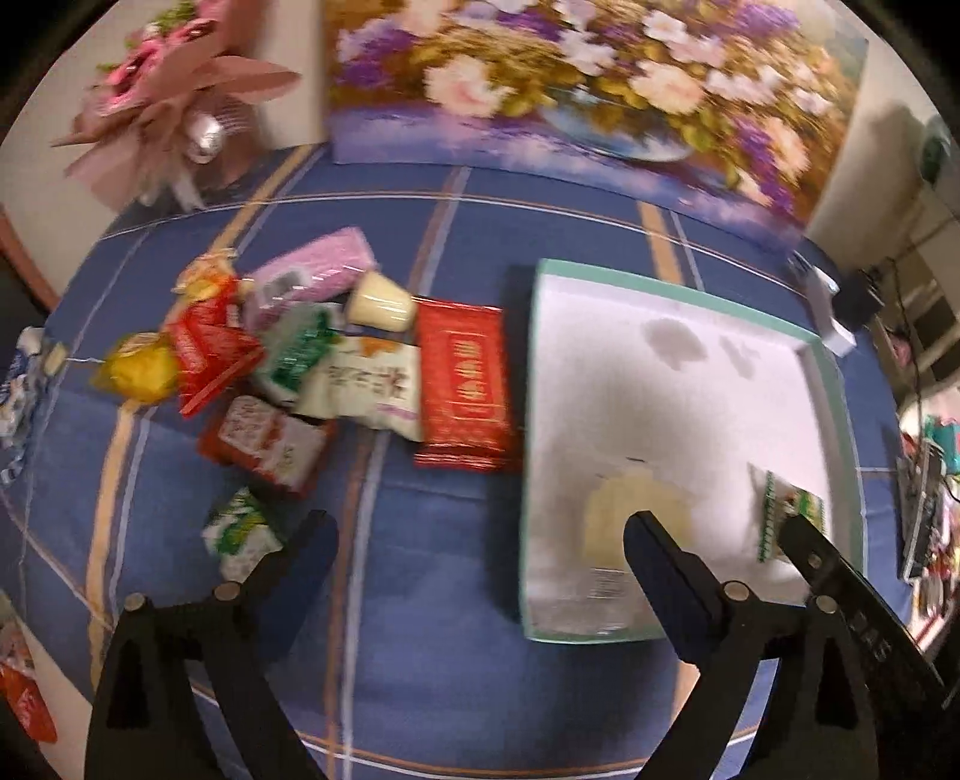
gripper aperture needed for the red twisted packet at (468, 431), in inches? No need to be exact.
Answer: About 2 inches.
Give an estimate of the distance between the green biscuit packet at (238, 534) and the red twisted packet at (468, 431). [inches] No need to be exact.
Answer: Best guess: 6 inches.
